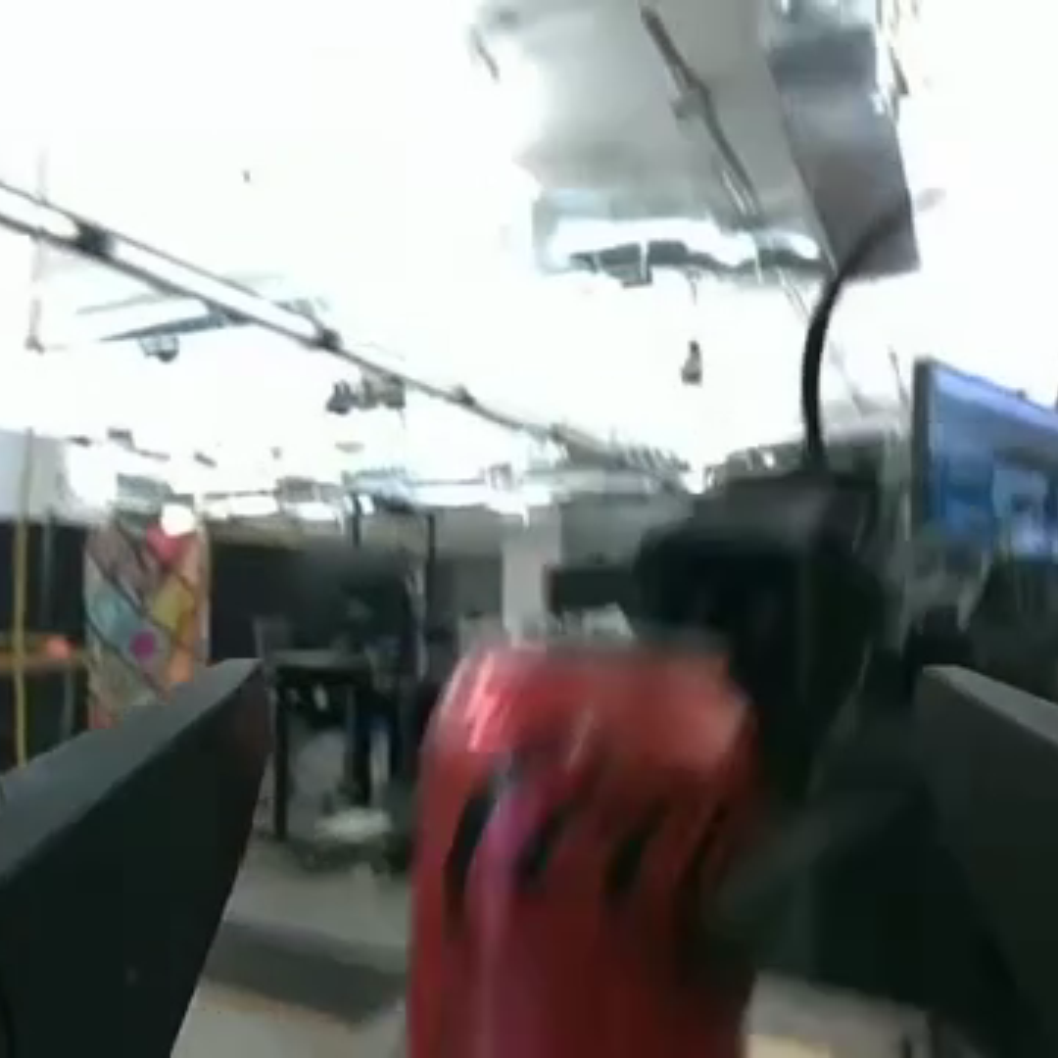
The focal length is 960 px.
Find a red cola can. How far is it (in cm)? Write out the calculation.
Pixel: (589, 821)
Endpoints: (416, 846), (730, 855)
Apparent span = √((730 - 416)² + (855 - 846)²) = 314 px
Physical span ≈ 5.6 cm
Distance = focal length × physical span / apparent span = 960 × 5.6 / 314 = 17.1 cm
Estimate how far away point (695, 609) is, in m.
0.254
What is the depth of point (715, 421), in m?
5.296
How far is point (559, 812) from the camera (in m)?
0.159
